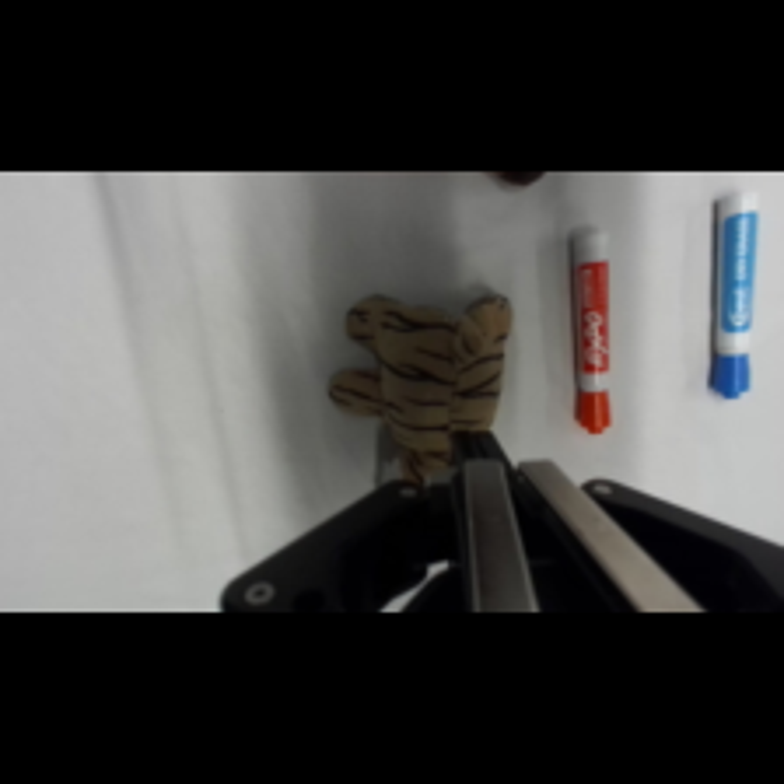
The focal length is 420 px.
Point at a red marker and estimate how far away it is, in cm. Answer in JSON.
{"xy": [589, 246], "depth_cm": 24.4}
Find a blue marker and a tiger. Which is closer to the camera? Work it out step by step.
Blue marker: at (740, 215), depth ≈ 24.8 cm
Tiger: at (435, 376), depth ≈ 20.4 cm
Depths: 20.4 < 24.8
Closer: tiger
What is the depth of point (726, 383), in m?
0.270
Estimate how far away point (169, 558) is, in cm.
27.8
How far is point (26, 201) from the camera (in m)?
0.227
